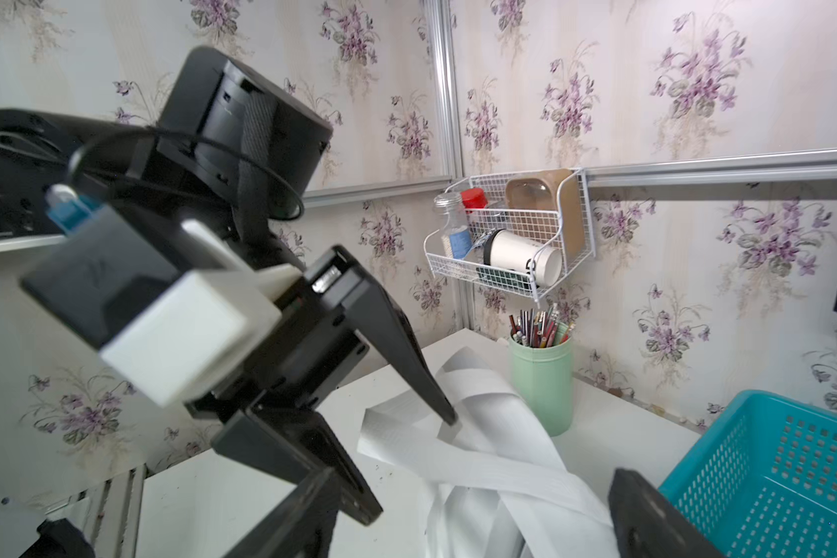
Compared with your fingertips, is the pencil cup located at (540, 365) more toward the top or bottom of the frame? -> Top.
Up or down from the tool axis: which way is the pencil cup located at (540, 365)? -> Down.
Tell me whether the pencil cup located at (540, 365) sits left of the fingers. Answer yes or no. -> No.
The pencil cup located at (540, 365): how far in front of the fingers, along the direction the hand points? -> Approx. 36 centimeters.
